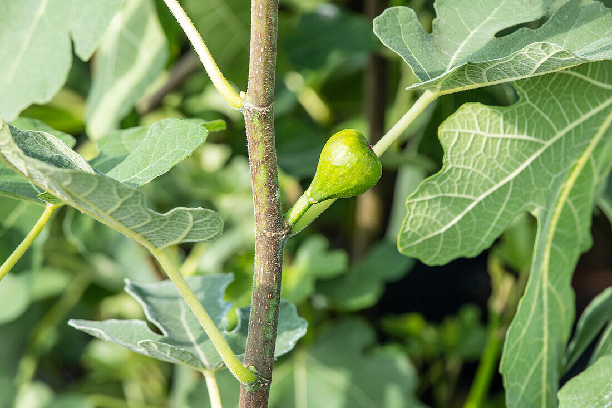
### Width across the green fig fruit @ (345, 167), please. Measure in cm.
Maybe 2.2 centimetres.

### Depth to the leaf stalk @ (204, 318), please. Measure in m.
I'd estimate 0.299 metres.

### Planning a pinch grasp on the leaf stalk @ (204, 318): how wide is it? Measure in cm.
It measures about 0.4 centimetres.

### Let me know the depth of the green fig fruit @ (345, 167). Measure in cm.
The camera is 29.1 centimetres from the green fig fruit @ (345, 167).

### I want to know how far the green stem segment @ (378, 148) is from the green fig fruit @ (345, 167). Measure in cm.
Close to 2.8 centimetres.

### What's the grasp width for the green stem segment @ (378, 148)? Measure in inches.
Maybe 0.2 inches.

